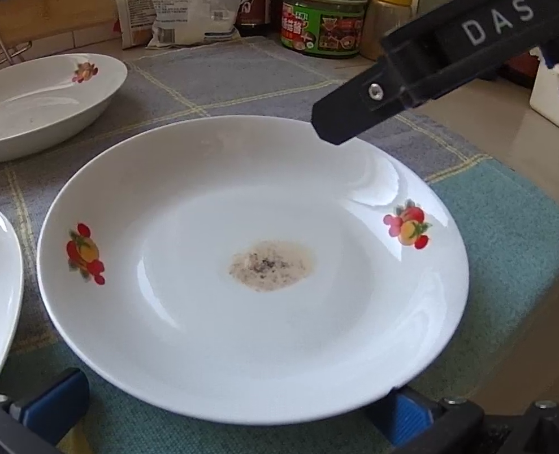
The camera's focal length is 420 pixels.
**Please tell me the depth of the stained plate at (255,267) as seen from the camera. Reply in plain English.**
The depth is 19 cm.

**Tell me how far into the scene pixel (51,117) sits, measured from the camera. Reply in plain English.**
Looks like 30 cm.

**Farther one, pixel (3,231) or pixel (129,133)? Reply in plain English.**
Looks like pixel (129,133).

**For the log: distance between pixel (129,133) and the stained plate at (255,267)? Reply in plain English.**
My estimate is 16 cm.

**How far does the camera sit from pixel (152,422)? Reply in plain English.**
Around 13 cm.

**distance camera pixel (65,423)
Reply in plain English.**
I'd say 11 cm.

